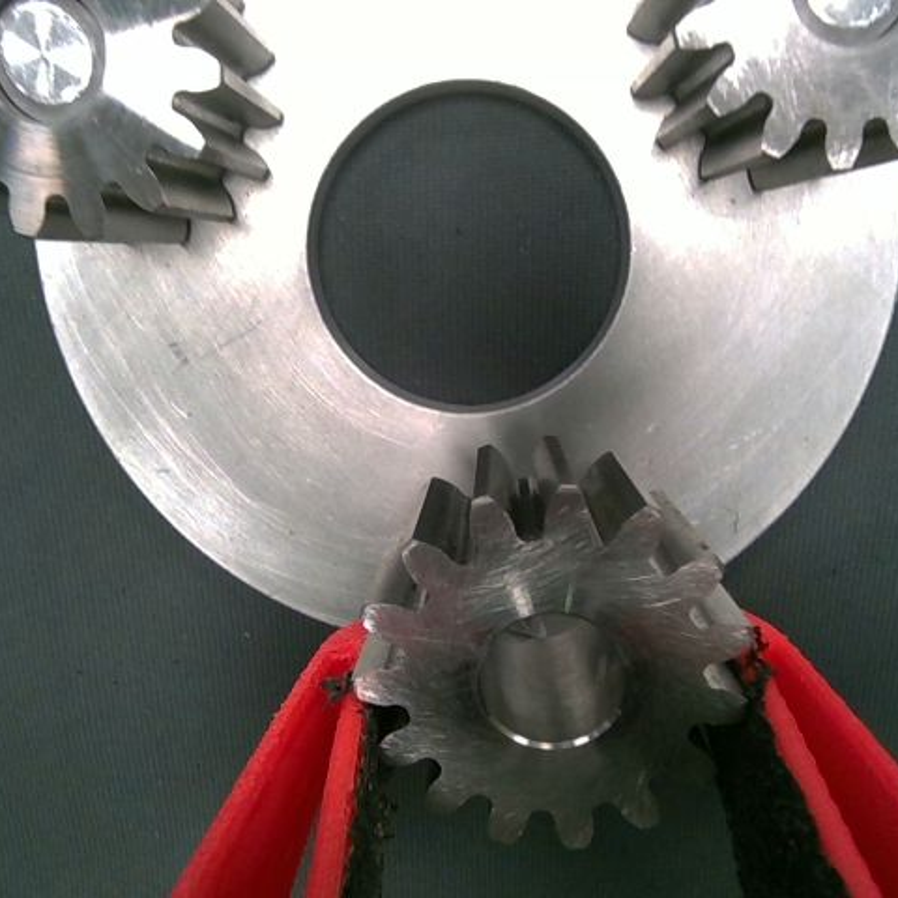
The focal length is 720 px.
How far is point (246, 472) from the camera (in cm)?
12.3
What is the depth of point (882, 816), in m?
0.064
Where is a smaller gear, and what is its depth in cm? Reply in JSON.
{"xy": [556, 683], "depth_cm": 8.0}
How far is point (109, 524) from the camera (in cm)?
13.4
